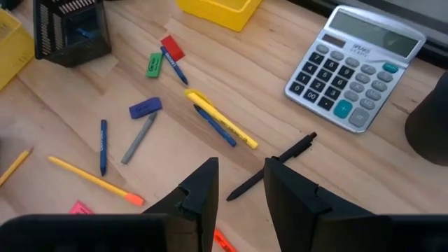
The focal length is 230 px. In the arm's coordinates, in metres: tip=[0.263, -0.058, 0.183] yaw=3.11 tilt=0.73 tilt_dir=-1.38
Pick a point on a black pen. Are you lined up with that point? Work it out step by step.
Black pen: pixel (297, 148)
Spot straight below the gripper: (259, 194)
Error right in the picture ~ 0.051 m
Error up in the picture ~ 0.058 m
Picture right, in the arm's axes = (cos(yaw), sin(yaw)) = (cos(3.11), sin(3.11)) = (-1.000, 0.032)
Picture up, in the arm's axes = (-sin(yaw), cos(yaw)) = (-0.032, -1.000)
Move = error right * picture right + error up * picture up = 0.051 * (-1.000, 0.032) + 0.058 * (-0.032, -1.000) = (-0.053, -0.056) m
New position = tip + move = (0.263, -0.058) + (-0.053, -0.056) = (0.210, -0.114) m
Distance to move = sqrt((-0.053)**2 + (-0.056)**2) = 0.077 m
Lined up (within 0.02 m)? 0.077 >= 0.02, so no
